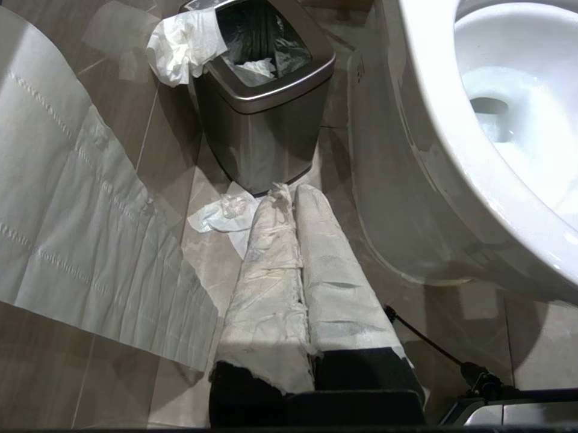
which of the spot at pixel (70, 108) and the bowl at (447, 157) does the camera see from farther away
bowl at (447, 157)
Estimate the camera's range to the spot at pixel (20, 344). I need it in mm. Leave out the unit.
297
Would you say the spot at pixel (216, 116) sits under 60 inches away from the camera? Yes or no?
Yes.
